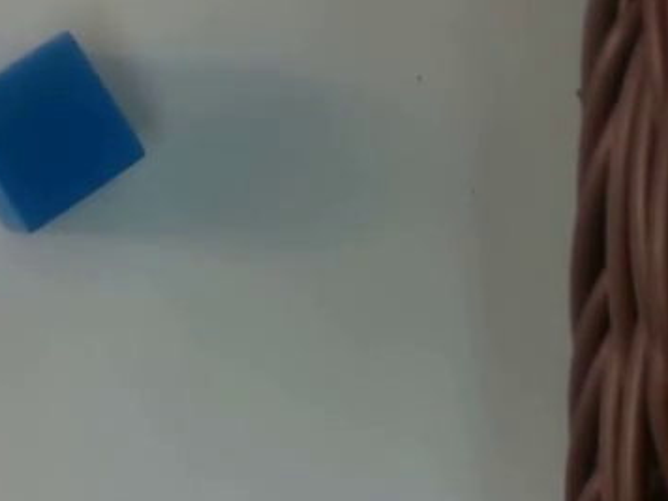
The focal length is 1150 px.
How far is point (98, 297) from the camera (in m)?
0.274
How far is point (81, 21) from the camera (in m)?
0.266
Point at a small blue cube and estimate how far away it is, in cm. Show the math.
Location: (40, 132)
Edge pixels: (0, 71), (82, 199)
Apparent size = √((82 - 0)² + (199 - 71)²) = 152 px
Real size ≈ 3.1 cm
Distance from the camera = focal length × real size / apparent size = 1150 × 3.1 / 152 = 23.5 cm
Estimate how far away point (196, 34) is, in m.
0.276
